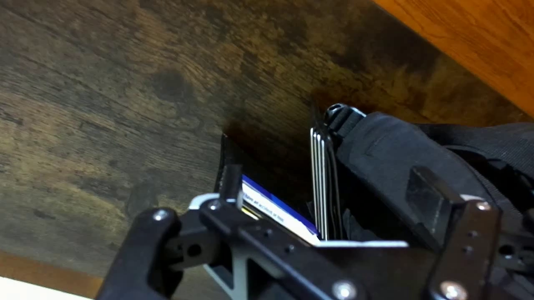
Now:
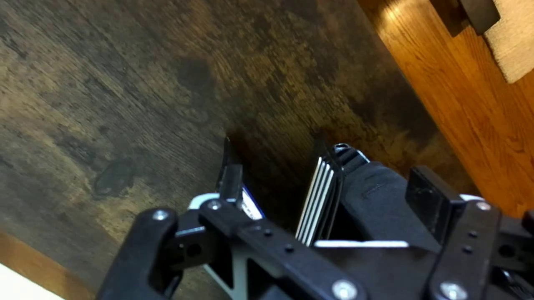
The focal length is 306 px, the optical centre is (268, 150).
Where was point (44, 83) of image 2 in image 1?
[47, 140]
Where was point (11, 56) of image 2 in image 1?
[11, 127]
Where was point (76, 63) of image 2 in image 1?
[65, 113]
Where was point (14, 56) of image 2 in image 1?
[14, 126]
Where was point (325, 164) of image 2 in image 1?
[316, 135]
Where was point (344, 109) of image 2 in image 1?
[329, 66]
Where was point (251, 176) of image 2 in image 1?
[260, 161]
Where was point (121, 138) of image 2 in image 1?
[130, 165]
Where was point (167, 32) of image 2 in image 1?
[130, 55]
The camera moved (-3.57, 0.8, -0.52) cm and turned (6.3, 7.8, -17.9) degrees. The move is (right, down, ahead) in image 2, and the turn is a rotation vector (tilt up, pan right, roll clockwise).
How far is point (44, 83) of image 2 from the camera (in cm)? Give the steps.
In image 1: (47, 140)
Lens distortion: small
Corrected for the turn = (47, 140) rotated by (-6.3, -7.8, 17.9) degrees = (-10, 92)
Disparity in x = -10 − 44 = -54 px
Pixels from centre = -10 − 268 = -278 px
Depth = (focal length × move right − pixels from centre × move ahead) / disparity = (306 × (-3.57) − (-278) × (-0.52)) / (-54) = (-1092.42 − 144.56) / (-54) = -1236.98 / (-54) = 22.9 cm
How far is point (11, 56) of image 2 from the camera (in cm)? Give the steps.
In image 1: (11, 127)
Lens distortion: small
Corrected for the turn = (11, 127) rotated by (-6.3, -7.8, 17.9) degrees = (-46, 66)
Disparity in x = -46 − 11 = -57 px
Pixels from centre = -46 − 268 = -314 px
Depth = (focal length × move right − pixels from centre × move ahead) / disparity = (306 × (-3.57) − (-314) × (-0.52)) / (-57) = (-1092.42 − 163.28) / (-57) = -1255.7 / (-57) = 22.0 cm
